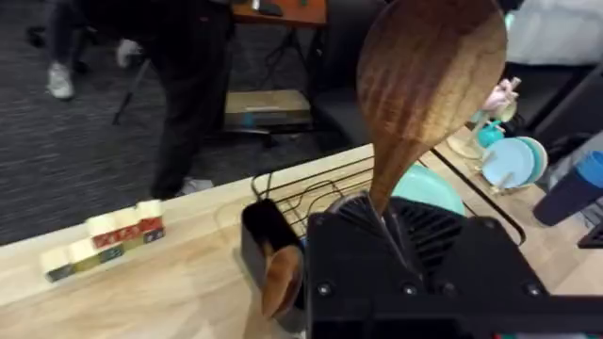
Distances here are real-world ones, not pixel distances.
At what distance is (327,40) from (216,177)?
0.839m

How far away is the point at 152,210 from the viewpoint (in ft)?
1.601

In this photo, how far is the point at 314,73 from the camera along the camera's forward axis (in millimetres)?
1620

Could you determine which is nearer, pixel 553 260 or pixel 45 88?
pixel 553 260

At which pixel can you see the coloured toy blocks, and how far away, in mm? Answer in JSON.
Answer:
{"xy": [104, 242], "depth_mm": 459}

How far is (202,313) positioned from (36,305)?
7.86 inches

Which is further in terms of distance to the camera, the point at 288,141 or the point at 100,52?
the point at 100,52

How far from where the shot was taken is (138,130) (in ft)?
6.029

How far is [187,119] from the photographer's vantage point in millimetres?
1225

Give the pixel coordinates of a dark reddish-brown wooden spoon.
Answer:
(429, 80)

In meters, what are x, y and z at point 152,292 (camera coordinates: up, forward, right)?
(-0.163, 0.467, -0.200)

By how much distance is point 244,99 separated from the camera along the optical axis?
2034 mm

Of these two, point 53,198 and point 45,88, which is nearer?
point 53,198

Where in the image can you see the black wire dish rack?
(311, 192)

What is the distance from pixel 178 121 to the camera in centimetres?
123.1

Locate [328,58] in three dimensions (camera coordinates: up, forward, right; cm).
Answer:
(49.8, 149.7, 12.9)

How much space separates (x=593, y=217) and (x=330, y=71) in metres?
1.070

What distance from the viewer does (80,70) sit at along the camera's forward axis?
205.0cm

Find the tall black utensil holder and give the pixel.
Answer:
(268, 246)

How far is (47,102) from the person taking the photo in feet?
5.999

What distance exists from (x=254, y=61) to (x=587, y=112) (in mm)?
2139
